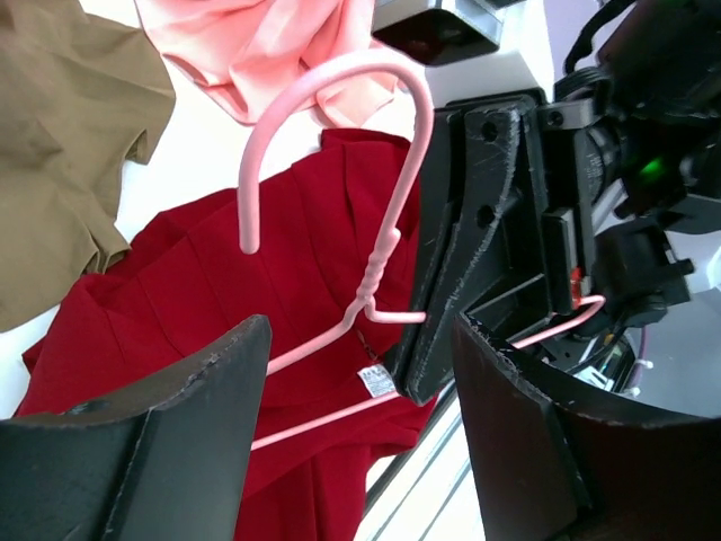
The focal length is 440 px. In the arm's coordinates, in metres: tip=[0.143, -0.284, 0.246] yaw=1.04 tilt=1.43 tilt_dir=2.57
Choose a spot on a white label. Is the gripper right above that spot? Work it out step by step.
White label: pixel (376, 378)
Where the gripper would land: (275, 437)
Gap right in the image: about 0.077 m
Gap up in the image: about 0.051 m
Image right, in the arm's axes = (cos(yaw), sin(yaw)) = (cos(1.04), sin(1.04)) = (0.506, 0.862)
Image up, in the arm's axes = (-sin(yaw), cos(yaw)) = (-0.862, 0.506)
Move = gap right * image right + gap up * image up = 0.077 * (0.506, 0.862) + 0.051 * (-0.862, 0.506) = (-0.005, 0.092) m
Target = tip + move = (0.143, -0.284) + (-0.005, 0.092) = (0.138, -0.192) m
Distance to move = sqrt((-0.005)^2 + 0.092^2) = 0.092 m
Lined up (within 0.02 m)? 0.092 >= 0.02, so no
